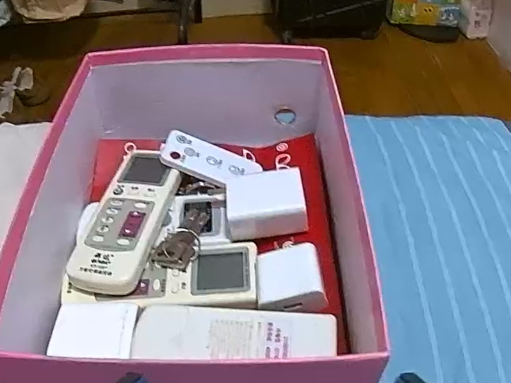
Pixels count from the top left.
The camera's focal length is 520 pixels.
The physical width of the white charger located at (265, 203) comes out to 5.7 cm.
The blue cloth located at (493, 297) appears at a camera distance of 36.9 cm.
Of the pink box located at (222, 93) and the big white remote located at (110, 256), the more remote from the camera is the pink box.
